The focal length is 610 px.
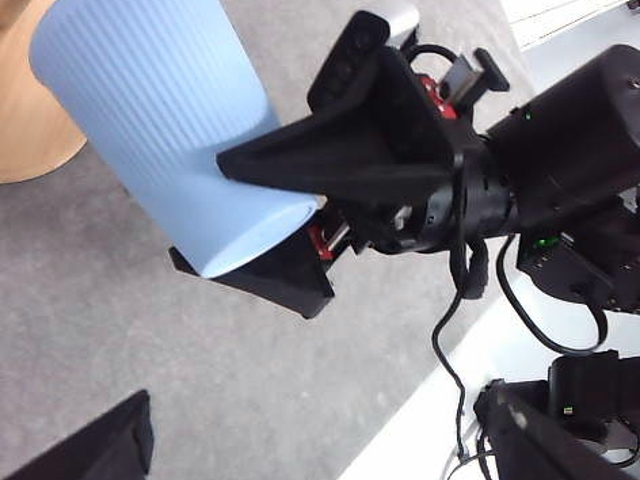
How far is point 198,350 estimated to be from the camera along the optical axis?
408 mm

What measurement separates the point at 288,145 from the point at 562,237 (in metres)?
0.17

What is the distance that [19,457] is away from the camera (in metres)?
0.32

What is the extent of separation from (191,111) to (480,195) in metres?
0.13

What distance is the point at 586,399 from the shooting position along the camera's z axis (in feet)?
1.69

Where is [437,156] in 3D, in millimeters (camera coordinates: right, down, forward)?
(45, -32, 237)

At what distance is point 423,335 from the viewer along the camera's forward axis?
1.878 feet

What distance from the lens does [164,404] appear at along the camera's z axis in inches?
15.05

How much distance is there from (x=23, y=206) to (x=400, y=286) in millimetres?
329

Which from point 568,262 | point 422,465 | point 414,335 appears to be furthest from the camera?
point 414,335

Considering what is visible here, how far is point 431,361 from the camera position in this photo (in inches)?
22.58

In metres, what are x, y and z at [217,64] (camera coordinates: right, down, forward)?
(-0.035, -0.059, 0.211)

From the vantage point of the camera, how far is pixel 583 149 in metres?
0.25

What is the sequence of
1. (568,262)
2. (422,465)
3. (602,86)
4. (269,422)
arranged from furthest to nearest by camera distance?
(422,465), (269,422), (568,262), (602,86)

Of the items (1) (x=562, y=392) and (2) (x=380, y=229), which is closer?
(2) (x=380, y=229)

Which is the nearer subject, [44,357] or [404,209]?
[404,209]

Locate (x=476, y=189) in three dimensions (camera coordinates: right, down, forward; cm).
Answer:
(6.6, -2.1, 25.9)

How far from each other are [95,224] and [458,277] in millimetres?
229

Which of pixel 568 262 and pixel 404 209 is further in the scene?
pixel 568 262

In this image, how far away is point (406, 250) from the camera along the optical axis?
275 mm

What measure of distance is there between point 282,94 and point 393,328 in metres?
0.23

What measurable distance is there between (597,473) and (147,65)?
0.17m

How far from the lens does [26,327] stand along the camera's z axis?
0.34 m
